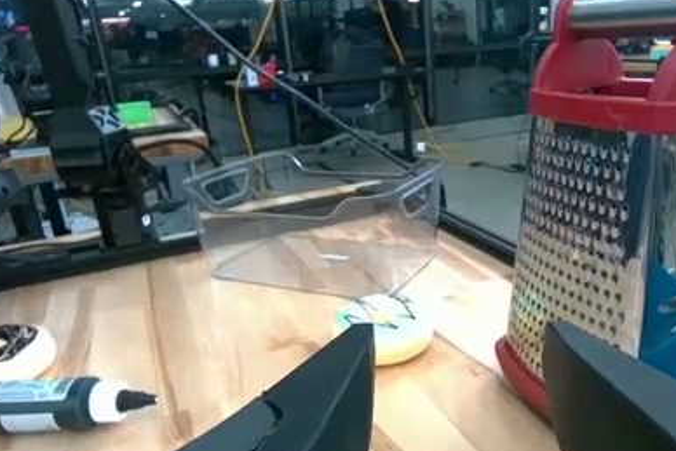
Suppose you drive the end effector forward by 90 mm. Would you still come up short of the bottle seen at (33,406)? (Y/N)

Y.

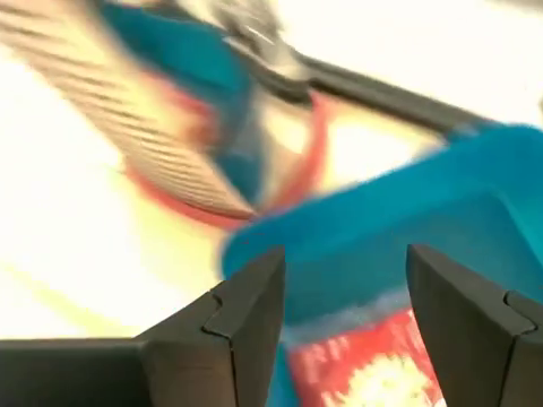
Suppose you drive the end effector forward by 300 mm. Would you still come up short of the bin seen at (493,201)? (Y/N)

N.

